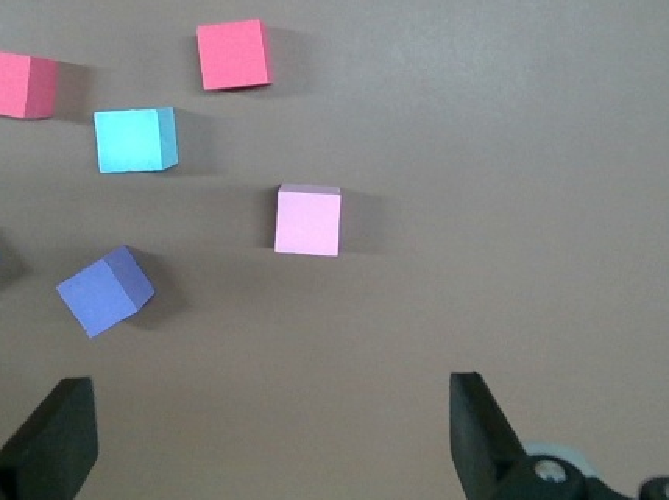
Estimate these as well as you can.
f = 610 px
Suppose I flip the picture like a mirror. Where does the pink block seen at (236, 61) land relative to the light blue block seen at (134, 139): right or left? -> left
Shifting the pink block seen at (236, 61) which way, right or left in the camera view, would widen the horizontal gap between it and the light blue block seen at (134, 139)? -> right
